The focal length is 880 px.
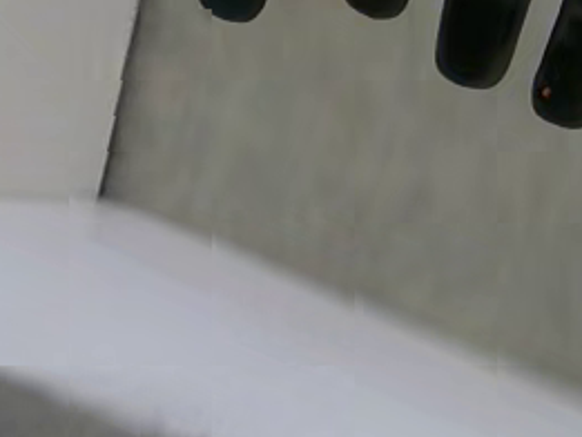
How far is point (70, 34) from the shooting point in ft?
2.841

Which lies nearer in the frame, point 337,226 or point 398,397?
point 398,397

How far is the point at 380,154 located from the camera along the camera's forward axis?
0.777 meters

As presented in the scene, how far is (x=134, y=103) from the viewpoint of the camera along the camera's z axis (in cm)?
94.5

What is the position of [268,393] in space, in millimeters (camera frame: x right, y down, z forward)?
(-13, 105, 521)

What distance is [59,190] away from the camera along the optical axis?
905mm

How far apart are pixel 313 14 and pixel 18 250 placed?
13.41 inches

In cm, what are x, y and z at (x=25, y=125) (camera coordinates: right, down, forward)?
(-25.9, -9.0, 85.2)

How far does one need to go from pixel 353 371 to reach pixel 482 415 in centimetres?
9.0

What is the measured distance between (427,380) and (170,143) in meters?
0.411

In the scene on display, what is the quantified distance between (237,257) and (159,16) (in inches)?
10.64

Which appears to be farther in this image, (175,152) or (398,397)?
(175,152)

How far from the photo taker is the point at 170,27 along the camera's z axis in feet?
3.011

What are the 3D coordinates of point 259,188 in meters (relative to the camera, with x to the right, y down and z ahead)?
(-0.031, -0.027, 0.850)

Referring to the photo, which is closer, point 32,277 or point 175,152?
point 32,277

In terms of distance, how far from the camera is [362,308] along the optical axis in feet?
2.548

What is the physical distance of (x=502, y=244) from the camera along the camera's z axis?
712 millimetres

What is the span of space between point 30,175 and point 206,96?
19.2 centimetres

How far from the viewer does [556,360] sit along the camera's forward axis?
0.685m

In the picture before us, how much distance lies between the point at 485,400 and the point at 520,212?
0.160 m

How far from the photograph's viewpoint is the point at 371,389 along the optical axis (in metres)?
0.580
